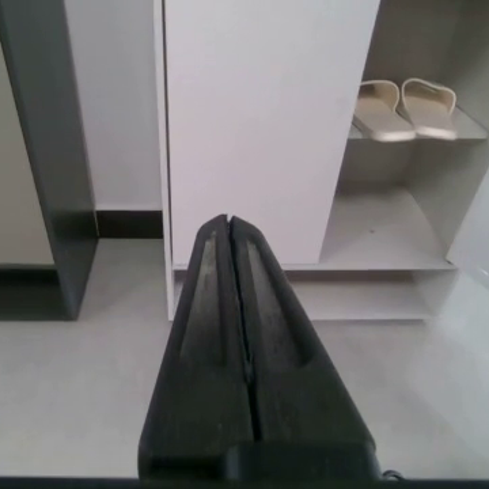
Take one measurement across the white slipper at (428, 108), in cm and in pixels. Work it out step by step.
Real size ≈ 7.5 cm
Edge pixels: (401, 105), (451, 111)
Size in the image = √((451 - 401)² + (111 - 105)²) = 50 px
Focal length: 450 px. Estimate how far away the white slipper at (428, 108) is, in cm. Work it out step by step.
Distance = focal length × real size / size in the image = 450 × 7.5 / 50 = 67.5 cm
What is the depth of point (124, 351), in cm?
80.7
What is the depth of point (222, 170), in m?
0.639
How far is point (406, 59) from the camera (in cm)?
80.4
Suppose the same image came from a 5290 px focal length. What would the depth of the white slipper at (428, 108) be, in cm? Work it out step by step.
Distance = focal length × real size / size in the image = 5290 × 7.5 / 50 = 793.5 cm
